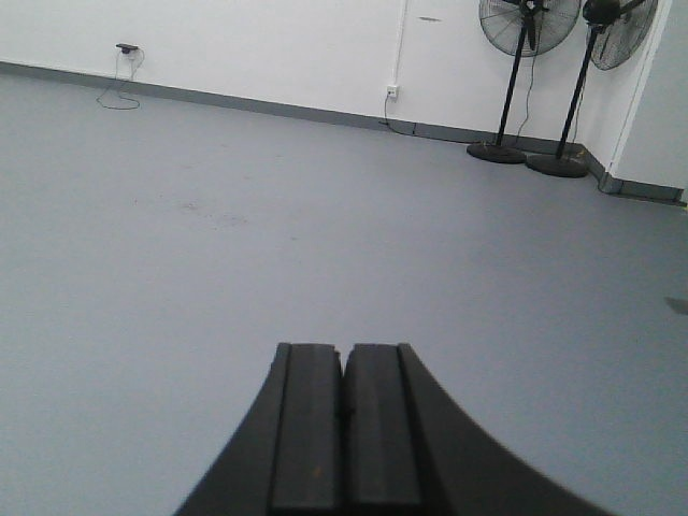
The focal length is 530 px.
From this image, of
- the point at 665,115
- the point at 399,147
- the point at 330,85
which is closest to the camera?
the point at 665,115

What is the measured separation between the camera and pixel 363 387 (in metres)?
0.123

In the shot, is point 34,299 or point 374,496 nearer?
point 374,496

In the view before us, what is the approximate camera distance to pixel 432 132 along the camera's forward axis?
3.881m

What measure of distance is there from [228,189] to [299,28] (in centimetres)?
171.8

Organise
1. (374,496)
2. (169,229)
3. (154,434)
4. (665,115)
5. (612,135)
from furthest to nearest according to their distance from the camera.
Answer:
(612,135)
(665,115)
(169,229)
(154,434)
(374,496)

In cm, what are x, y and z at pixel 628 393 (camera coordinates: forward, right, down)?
(152.1, 80.3, 43.7)

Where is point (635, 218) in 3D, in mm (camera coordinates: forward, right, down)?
(2794, 1515, -109)

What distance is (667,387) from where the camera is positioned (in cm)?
156.4

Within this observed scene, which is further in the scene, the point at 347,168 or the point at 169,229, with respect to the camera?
the point at 347,168

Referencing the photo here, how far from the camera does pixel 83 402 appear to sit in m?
1.287

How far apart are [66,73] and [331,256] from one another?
10.745ft

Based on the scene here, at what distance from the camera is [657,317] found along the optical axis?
6.274ft

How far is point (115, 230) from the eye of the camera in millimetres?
2082

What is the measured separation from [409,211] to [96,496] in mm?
1830

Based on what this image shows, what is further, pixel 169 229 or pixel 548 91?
pixel 548 91

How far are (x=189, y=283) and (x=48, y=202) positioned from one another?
0.898m

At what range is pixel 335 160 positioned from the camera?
316.7 cm

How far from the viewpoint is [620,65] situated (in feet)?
10.554

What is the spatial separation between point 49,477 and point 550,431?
115.4cm

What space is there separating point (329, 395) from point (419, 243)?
2.164 metres

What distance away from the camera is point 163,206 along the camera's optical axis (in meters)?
2.324

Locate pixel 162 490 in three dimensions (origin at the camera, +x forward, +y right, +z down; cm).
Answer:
(110.2, -37.1, 51.5)
